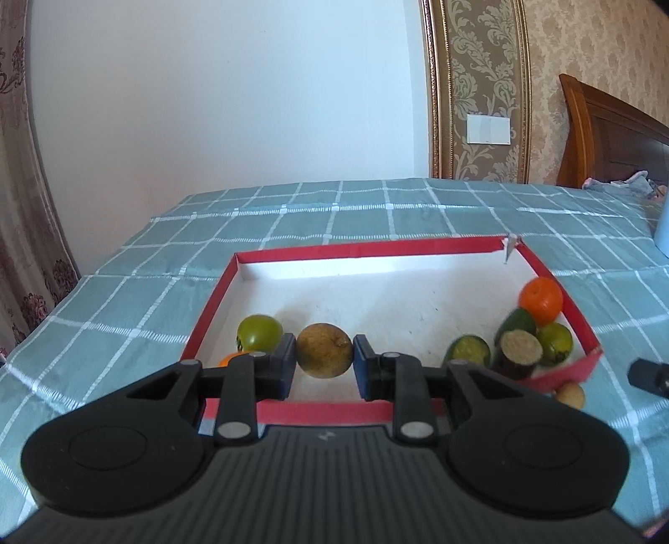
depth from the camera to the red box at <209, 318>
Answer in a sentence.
The camera is 0.255 metres from the red box at <209, 318>.
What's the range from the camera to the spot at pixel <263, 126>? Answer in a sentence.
It's about 0.790 metres away.
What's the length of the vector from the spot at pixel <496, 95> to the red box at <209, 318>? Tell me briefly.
roughly 0.979 metres
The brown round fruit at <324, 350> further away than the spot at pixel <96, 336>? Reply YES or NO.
NO
